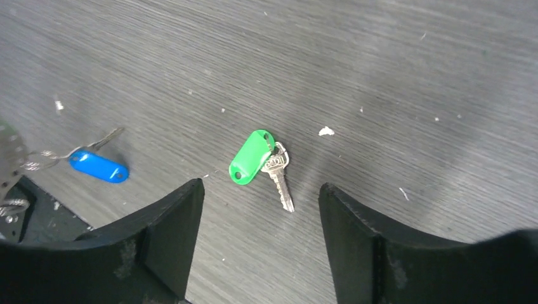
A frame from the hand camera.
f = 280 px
[request] To place a cup beside the blue key at pixel column 86, row 161 on the side away from the green key at pixel column 252, row 154, should it go right or left of the blue key at pixel column 86, row 161 in the image?
a. left b. right
[reply] a
[request] If this photo were flipped top-to-bottom, would the blue key at pixel column 86, row 161 appear to the left or right of the green key at pixel column 252, row 154?
a. left b. right
[reply] a
